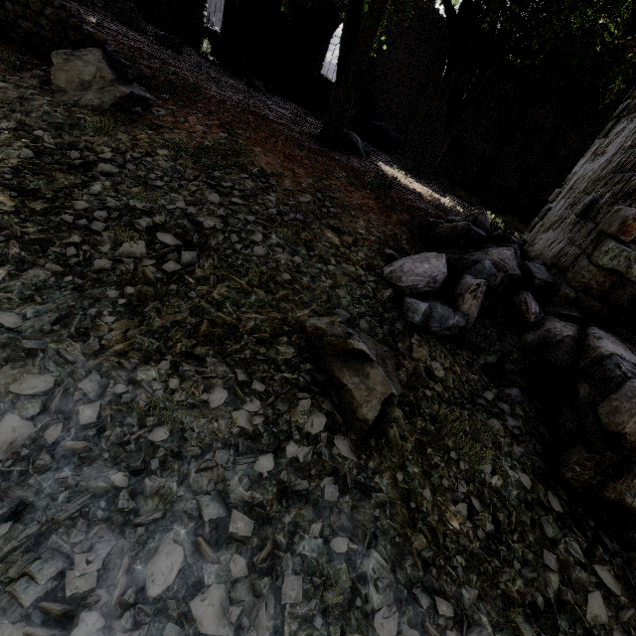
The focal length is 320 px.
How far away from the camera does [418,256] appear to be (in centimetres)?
484

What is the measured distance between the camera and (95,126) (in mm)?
4750

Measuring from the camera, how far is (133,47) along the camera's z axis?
7.80 metres

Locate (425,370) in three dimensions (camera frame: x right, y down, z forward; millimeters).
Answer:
(1309, 633, 3859)

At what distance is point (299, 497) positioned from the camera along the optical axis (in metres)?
2.48

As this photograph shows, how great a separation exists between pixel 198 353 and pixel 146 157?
359cm

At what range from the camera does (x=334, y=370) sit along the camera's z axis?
314 centimetres

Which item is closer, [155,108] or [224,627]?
[224,627]

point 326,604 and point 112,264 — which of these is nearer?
point 326,604

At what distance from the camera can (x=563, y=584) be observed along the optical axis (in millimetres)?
2721

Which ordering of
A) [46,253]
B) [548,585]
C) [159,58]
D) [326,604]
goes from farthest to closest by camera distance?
[159,58] → [46,253] → [548,585] → [326,604]

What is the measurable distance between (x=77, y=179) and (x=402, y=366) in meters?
4.65

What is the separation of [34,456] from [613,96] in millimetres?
20657

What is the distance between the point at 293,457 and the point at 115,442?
134 cm

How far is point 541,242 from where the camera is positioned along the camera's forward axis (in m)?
7.28

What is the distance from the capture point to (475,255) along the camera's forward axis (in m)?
5.27

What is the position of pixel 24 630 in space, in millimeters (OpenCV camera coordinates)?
(-1465, 1559, 1586)

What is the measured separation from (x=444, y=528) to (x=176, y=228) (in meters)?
4.29

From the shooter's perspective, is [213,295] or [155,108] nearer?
[213,295]

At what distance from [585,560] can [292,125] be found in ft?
31.3

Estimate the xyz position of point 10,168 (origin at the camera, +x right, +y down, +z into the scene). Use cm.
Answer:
(-363, -176, 375)

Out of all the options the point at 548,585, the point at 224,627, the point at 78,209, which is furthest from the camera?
the point at 78,209

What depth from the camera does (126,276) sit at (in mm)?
3271
